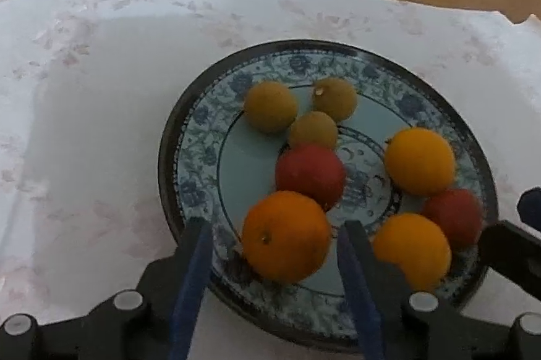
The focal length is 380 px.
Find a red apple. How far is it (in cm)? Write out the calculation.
Location: (313, 171)
Edges: (279, 159), (344, 187)
Apparent size = √((344 − 279)² + (187 − 159)²) = 71 px
Real size ≈ 3.1 cm
Distance = focal length × real size / apparent size = 380 × 3.1 / 71 = 16.6 cm
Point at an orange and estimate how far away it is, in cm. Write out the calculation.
Location: (285, 238)
Edges: (257, 202), (315, 271)
Apparent size = √((315 − 257)² + (271 − 202)²) = 90 px
Real size ≈ 3.4 cm
Distance = focal length × real size / apparent size = 380 × 3.4 / 90 = 14.4 cm
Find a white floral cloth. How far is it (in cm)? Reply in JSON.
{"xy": [17, 193], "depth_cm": 15.4}
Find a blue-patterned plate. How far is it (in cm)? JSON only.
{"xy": [213, 165], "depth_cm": 17.8}
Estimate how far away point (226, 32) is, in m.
0.25
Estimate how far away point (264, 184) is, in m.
0.18
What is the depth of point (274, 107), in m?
0.18
